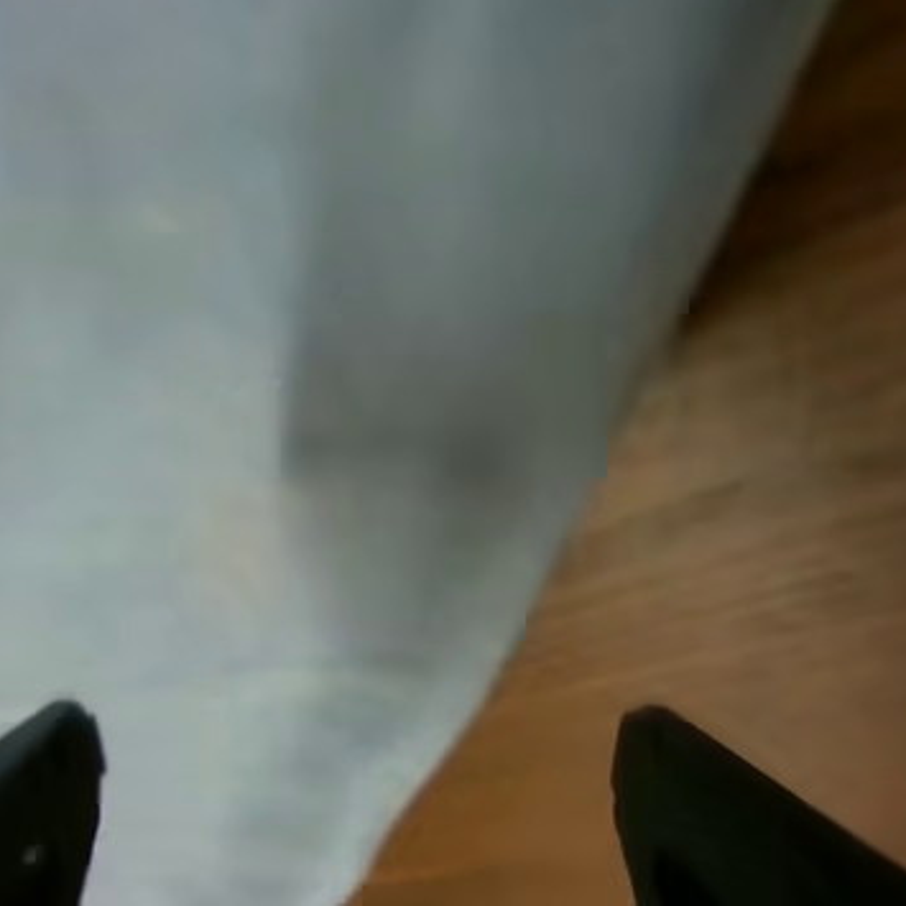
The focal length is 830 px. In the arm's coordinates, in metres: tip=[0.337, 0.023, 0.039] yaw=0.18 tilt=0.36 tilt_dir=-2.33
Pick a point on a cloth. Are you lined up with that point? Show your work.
Cloth: pixel (116, 304)
Where the gripper would land: (446, 482)
Offset right in the image ≈ -0.056 m
Offset up in the image ≈ 0.022 m
Image right, in the arm's axes = (cos(yaw), sin(yaw)) = (cos(0.18), sin(0.18)) = (0.984, 0.179)
Image up, in the arm's axes = (-sin(yaw), cos(yaw)) = (-0.179, 0.984)
Move = offset right × image right + offset up × image up = -0.056 × (0.984, 0.179) + 0.022 × (-0.179, 0.984) = (-0.059, 0.012) m
Goal = tip + move = (0.337, 0.023) + (-0.059, 0.012) = (0.278, 0.035) m
Distance to move = √((-0.059)² + 0.012²) = 0.060 m
Lined up (within 0.02 m)? 0.060 ≥ 0.02, so no
